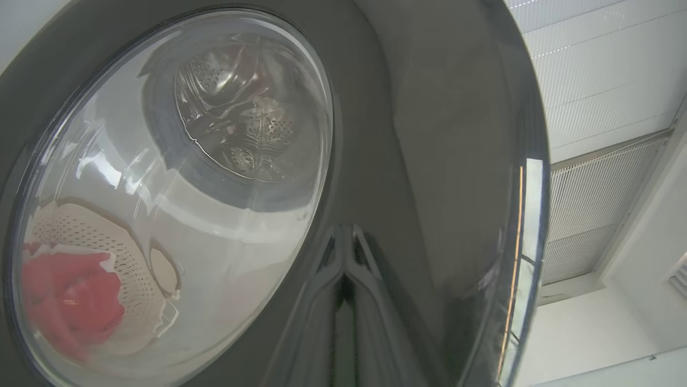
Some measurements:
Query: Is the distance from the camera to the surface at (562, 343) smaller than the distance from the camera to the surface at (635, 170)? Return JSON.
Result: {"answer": false}
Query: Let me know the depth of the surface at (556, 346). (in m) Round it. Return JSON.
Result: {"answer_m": 2.3}
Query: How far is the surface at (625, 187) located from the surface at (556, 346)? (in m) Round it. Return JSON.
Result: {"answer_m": 1.5}
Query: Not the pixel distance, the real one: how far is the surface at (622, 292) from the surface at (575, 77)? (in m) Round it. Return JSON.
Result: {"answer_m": 2.3}
